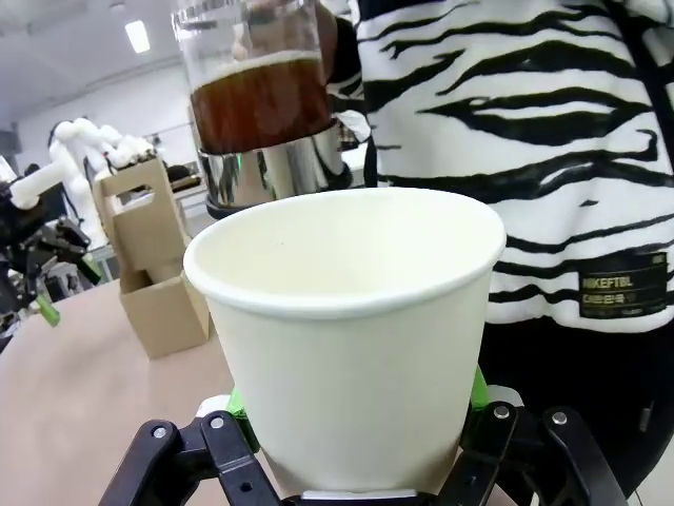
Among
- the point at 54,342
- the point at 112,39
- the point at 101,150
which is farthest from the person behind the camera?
the point at 112,39

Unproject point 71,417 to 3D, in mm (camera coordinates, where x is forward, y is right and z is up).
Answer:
(331, -297, -174)

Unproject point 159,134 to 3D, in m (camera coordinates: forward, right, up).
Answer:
(5.441, -2.818, 2.026)

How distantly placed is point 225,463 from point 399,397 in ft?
0.152

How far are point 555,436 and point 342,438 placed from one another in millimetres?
56

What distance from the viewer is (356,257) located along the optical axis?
138 mm

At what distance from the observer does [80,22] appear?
235.6 centimetres

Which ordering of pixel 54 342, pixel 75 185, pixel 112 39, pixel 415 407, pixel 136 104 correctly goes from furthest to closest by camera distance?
1. pixel 136 104
2. pixel 112 39
3. pixel 75 185
4. pixel 54 342
5. pixel 415 407

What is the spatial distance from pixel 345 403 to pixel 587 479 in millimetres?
61

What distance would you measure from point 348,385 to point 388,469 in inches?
1.29

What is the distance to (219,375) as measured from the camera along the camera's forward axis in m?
0.376

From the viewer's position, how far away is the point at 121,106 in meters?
5.074

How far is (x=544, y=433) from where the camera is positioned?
8.6cm

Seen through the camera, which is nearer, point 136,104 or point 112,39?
point 112,39

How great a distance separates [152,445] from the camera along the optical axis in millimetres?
86

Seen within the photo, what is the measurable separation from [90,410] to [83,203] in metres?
1.832

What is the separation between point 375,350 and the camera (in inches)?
2.67

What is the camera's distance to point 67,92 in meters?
4.434

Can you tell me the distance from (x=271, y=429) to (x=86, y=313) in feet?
2.281

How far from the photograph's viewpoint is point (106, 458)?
0.273m

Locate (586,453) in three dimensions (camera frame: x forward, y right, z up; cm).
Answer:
(7.2, 6.1, -4.7)
